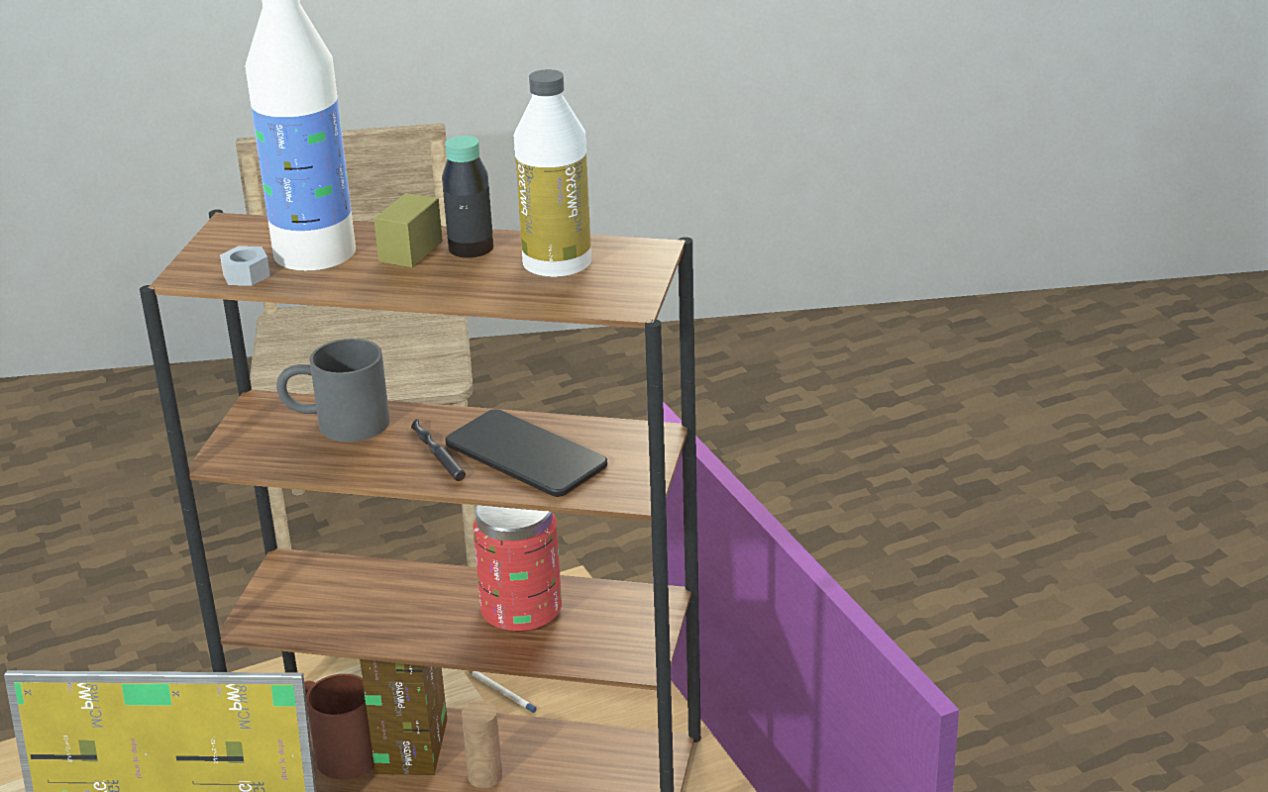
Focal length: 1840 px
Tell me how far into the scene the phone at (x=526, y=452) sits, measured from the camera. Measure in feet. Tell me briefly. The phone at (x=526, y=452) sits 5.8 feet from the camera.
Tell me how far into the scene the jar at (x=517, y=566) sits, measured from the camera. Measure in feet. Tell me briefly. The jar at (x=517, y=566) sits 5.9 feet from the camera.
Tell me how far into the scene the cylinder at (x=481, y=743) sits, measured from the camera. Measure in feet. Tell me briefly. The cylinder at (x=481, y=743) sits 6.3 feet from the camera.
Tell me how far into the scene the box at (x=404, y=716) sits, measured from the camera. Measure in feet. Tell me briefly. The box at (x=404, y=716) sits 6.3 feet from the camera.
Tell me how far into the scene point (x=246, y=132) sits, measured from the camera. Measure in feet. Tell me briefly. Point (x=246, y=132) sits 14.3 feet from the camera.
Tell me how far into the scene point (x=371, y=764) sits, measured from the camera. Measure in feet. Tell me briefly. Point (x=371, y=764) sits 6.5 feet from the camera.
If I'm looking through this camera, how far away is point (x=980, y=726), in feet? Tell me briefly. The camera sees point (x=980, y=726) at a depth of 11.1 feet.
